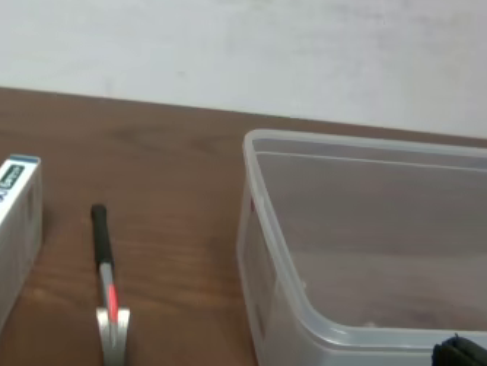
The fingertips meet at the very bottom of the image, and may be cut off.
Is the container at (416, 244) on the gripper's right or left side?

right

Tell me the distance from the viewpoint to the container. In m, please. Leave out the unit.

0.406

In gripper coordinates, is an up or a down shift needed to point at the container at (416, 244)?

down

